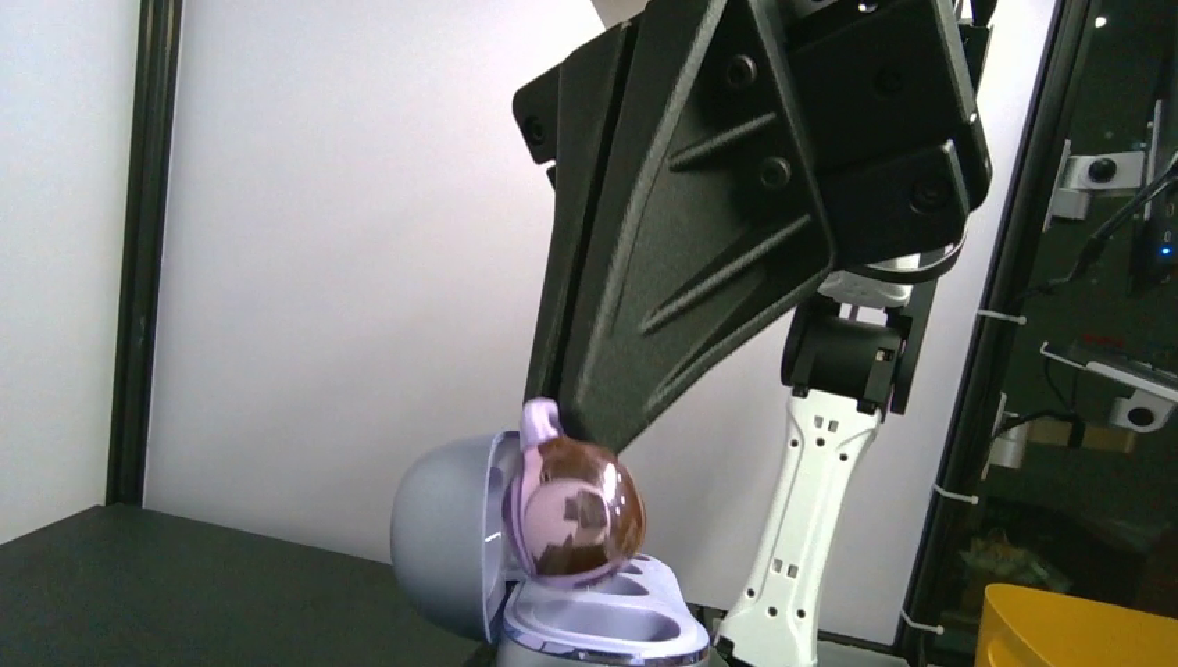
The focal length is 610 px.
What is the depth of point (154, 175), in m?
0.719
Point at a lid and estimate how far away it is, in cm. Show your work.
Location: (456, 569)
Endpoints: (453, 631), (456, 442)
Size in the image = √((456 − 453)² + (631 − 442)²) = 189 px
Actual size ≈ 2.3 cm
Distance from the camera = focal length × actual size / size in the image = 610 × 2.3 / 189 = 7.4 cm
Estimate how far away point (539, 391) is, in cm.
10.0
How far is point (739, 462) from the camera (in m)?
0.711
